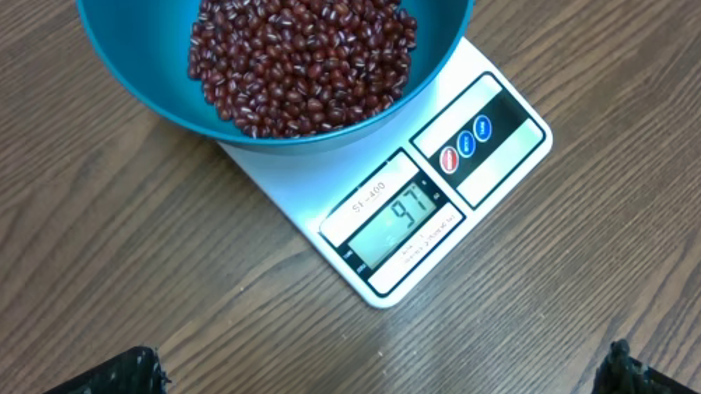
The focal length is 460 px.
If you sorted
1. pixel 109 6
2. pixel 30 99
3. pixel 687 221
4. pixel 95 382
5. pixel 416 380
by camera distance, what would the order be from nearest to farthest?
pixel 95 382
pixel 109 6
pixel 416 380
pixel 687 221
pixel 30 99

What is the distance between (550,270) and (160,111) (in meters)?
0.225

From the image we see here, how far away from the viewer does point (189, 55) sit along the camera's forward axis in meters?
0.250

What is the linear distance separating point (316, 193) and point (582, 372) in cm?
18.6

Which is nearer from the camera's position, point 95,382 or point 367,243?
point 95,382

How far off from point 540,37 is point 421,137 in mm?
121

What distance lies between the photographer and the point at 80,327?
0.260m

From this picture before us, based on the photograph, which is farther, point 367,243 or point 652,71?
point 652,71

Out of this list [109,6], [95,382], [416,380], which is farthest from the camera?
[416,380]

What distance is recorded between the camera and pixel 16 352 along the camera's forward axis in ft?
0.845

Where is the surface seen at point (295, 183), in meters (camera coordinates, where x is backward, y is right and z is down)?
(-0.257, -0.030, -0.007)

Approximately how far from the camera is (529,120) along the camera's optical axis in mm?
270

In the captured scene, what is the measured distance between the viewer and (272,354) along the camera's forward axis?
0.255 meters

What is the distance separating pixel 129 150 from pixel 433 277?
0.197 metres

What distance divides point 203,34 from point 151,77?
0.166 ft

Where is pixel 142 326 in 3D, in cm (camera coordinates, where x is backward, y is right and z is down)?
(-26.0, -11.6, 7.3)

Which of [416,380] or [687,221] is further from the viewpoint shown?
[687,221]

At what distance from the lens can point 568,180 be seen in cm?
27.8

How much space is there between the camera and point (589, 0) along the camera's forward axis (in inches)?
12.10

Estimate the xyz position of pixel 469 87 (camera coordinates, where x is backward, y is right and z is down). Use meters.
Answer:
(-0.269, 0.071, -0.066)

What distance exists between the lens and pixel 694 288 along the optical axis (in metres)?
0.262

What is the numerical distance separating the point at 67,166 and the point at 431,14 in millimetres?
228

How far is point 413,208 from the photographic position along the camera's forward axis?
257mm
